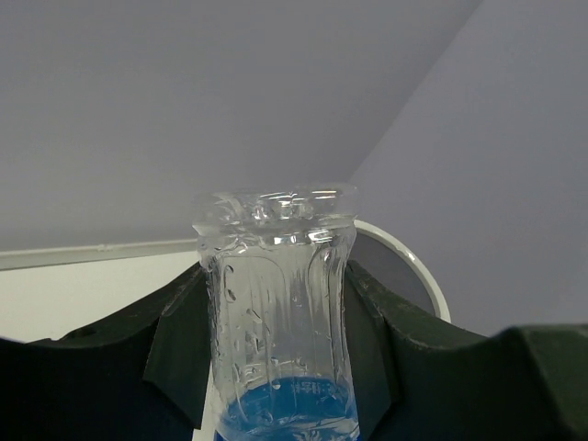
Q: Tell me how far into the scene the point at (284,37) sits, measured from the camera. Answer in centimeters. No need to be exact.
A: 55
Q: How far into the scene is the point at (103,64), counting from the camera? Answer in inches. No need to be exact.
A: 18
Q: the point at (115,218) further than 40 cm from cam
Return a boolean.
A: True
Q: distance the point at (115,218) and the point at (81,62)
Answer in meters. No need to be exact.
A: 0.30
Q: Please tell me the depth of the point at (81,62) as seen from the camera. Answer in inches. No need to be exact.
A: 17
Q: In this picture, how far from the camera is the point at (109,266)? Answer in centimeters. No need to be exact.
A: 67
